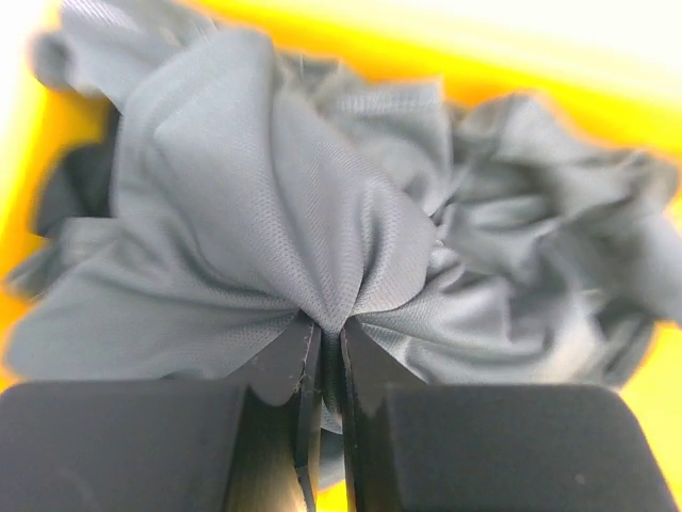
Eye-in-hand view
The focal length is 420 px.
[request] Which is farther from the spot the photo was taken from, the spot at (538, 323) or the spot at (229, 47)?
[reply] spot at (538, 323)
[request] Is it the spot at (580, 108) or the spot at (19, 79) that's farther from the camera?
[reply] spot at (580, 108)
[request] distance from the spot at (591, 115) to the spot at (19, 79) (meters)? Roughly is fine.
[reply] 0.28
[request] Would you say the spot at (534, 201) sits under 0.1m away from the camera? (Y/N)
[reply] N.
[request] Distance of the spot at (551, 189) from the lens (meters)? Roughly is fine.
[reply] 0.21
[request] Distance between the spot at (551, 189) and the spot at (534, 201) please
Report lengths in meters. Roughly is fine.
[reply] 0.01
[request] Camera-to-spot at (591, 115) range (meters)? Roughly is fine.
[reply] 0.22
